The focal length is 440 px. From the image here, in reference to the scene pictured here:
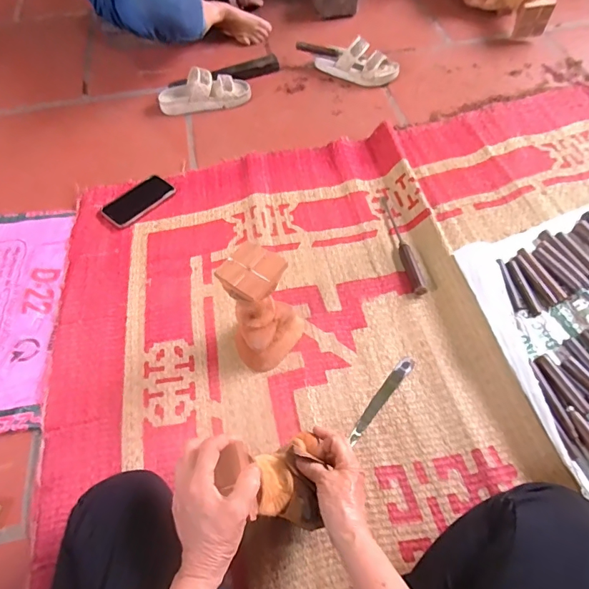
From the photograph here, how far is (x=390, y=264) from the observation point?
80.3cm

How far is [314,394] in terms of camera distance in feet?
2.239

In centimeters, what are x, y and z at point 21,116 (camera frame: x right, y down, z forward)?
(-65.1, -42.5, 103.7)

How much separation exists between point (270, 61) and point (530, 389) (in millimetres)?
995

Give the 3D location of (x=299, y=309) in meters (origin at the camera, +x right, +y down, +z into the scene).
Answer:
(0.008, 0.027, 0.768)

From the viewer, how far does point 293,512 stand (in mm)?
538

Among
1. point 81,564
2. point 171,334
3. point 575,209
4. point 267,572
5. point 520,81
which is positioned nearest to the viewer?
point 81,564

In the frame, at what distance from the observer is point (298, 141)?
1034 millimetres

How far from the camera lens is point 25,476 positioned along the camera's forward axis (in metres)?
0.625

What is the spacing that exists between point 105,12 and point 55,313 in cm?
83.4

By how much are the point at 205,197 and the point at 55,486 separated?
59.0cm

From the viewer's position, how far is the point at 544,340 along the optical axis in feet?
2.311

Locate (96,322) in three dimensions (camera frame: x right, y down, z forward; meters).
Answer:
(-0.343, 0.049, 0.754)

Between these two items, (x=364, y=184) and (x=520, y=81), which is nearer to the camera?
(x=364, y=184)

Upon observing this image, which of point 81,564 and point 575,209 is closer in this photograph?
point 81,564

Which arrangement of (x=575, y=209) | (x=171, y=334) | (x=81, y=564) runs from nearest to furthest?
(x=81, y=564)
(x=171, y=334)
(x=575, y=209)

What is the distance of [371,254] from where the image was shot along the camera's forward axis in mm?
818

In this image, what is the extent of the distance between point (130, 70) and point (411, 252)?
92.0 cm

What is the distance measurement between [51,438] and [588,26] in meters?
1.553

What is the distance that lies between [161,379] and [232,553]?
33.7 centimetres

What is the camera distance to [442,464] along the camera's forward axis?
0.620 metres

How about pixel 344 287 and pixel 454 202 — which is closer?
pixel 344 287

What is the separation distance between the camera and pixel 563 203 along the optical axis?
0.854 m
